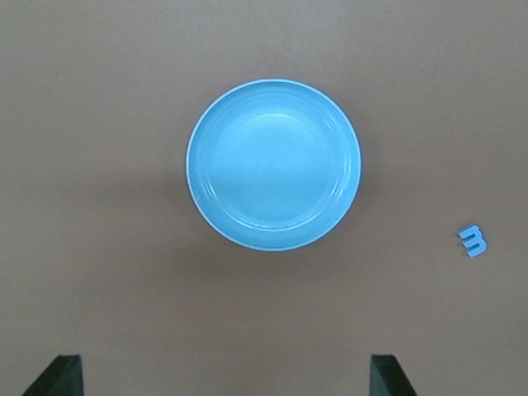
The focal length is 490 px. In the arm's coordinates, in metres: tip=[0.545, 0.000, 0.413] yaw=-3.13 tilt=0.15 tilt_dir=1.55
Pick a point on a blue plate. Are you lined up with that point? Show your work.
Blue plate: pixel (272, 149)
Where the gripper would land: (250, 151)
Gap right in the image ≈ 0.026 m
Gap up in the image ≈ 0.002 m
Image right, in the arm's axes = (cos(yaw), sin(yaw)) = (cos(-3.13), sin(-3.13)) = (-1.000, -0.012)
Image up, in the arm's axes = (-sin(yaw), cos(yaw)) = (0.012, -1.000)
Move = gap right × image right + gap up × image up = 0.026 × (-1.000, -0.012) + 0.002 × (0.012, -1.000) = (-0.026, -0.002) m
New position = tip + move = (0.545, 0.000) + (-0.026, -0.002) = (0.519, -0.002) m
Length of the move = √((-0.026)² + (-0.002)²) = 0.026 m
Lined up (within 0.02 m)? 0.026 ≥ 0.02, so no
